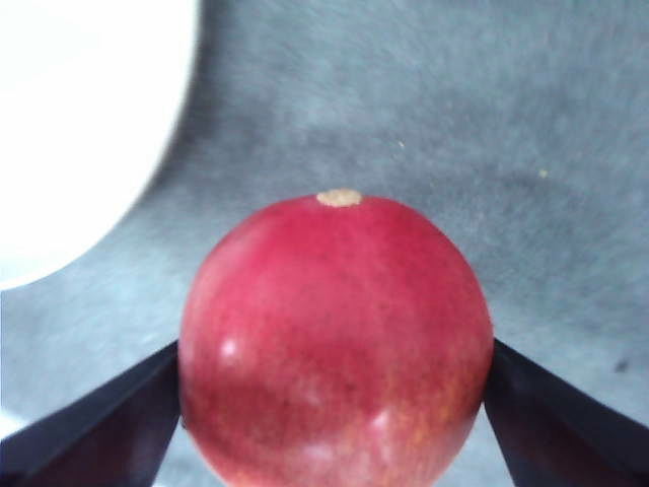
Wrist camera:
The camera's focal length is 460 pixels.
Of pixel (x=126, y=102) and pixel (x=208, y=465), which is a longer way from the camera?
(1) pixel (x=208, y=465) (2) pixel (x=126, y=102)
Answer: 2
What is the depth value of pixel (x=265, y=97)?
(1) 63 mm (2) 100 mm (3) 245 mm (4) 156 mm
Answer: 4
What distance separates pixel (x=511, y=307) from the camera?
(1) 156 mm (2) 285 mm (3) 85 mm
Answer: 1
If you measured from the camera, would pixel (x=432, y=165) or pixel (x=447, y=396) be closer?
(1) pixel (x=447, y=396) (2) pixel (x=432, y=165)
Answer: 1
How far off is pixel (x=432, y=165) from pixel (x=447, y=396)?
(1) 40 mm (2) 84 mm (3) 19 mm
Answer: 2
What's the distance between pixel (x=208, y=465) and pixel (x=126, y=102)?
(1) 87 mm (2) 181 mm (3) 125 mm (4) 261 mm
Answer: 3
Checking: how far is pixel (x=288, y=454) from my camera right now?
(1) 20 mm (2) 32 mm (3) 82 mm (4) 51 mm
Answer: 3
